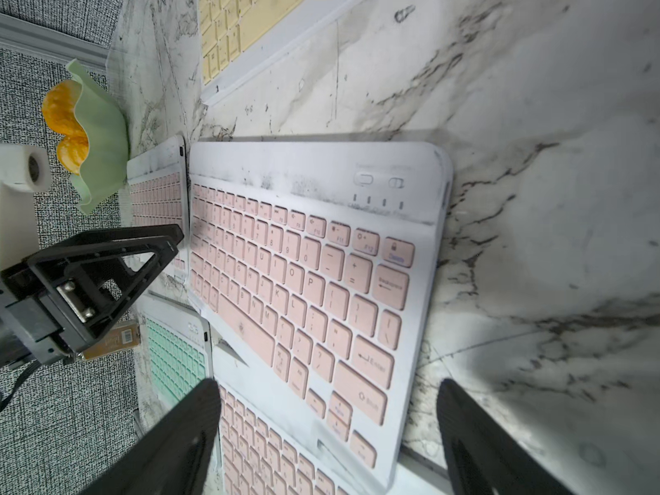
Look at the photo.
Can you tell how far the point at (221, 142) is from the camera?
It's 22.5 cm away.

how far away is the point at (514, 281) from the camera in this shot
I'd estimate 9.2 cm.

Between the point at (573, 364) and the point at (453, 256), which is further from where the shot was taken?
The point at (453, 256) is further.

